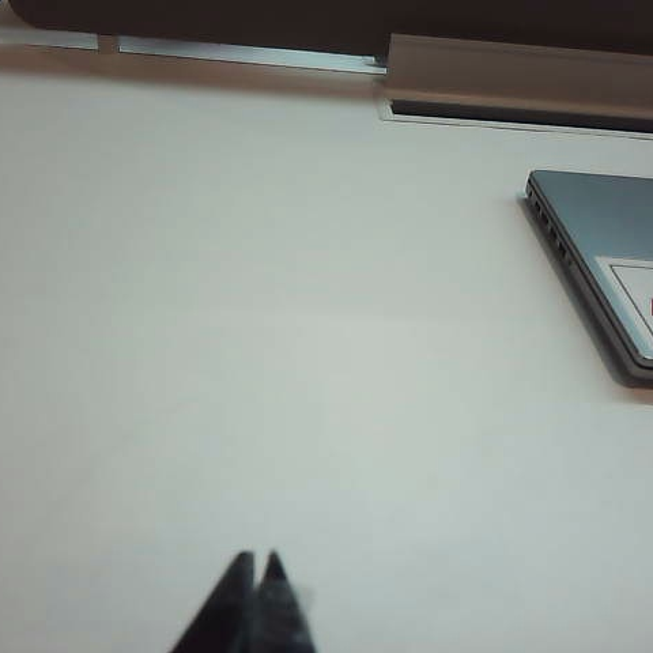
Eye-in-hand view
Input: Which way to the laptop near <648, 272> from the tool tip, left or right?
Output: right
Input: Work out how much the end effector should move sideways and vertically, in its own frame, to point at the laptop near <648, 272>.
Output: right: 20.5 cm and down: 7.3 cm
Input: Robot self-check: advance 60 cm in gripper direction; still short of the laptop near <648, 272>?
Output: no
